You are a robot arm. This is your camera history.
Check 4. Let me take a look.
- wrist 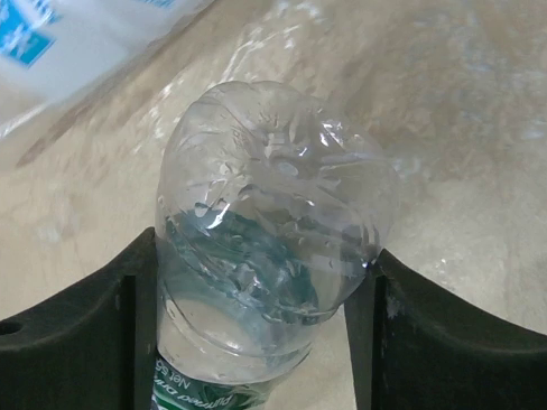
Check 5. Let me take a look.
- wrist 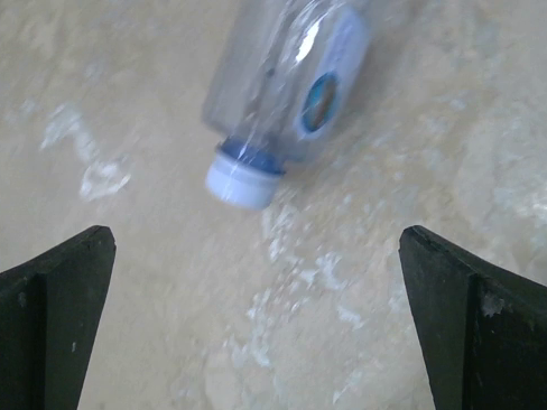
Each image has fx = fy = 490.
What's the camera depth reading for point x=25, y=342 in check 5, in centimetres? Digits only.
9.5
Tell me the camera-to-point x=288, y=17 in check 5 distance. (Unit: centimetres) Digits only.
22.7
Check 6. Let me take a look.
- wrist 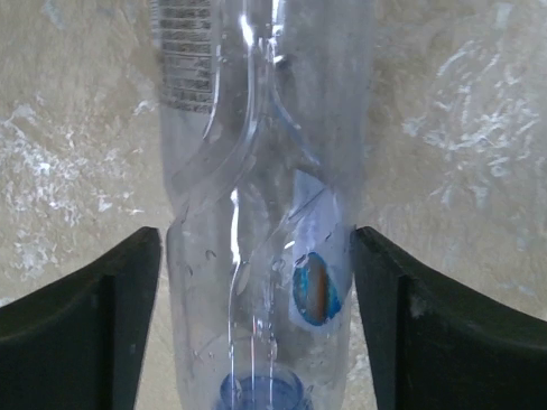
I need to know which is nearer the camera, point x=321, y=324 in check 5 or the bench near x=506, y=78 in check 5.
bench near x=506, y=78 in check 5
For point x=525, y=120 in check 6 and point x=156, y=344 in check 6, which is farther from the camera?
point x=156, y=344 in check 6
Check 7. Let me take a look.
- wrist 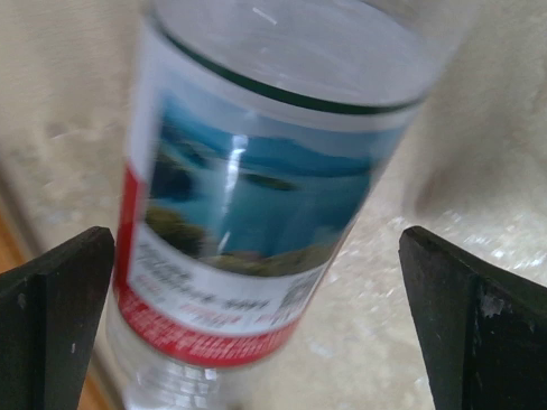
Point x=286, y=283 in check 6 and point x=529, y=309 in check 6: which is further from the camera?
point x=529, y=309 in check 6
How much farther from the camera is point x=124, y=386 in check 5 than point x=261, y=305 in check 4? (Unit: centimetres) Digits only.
16.8
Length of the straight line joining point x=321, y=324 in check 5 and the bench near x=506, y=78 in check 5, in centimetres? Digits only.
14.8
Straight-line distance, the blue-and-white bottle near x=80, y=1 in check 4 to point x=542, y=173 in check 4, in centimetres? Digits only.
14.8
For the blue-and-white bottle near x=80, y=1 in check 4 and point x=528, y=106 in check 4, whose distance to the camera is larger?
point x=528, y=106 in check 4
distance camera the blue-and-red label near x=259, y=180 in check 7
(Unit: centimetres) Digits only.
10.8
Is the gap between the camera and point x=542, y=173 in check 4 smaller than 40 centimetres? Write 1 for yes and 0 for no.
1
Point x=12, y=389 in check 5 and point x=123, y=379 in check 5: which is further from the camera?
point x=123, y=379 in check 5
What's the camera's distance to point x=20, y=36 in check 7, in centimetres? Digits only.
17.6
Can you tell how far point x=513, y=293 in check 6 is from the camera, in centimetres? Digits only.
17.4
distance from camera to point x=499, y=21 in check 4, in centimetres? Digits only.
14.3
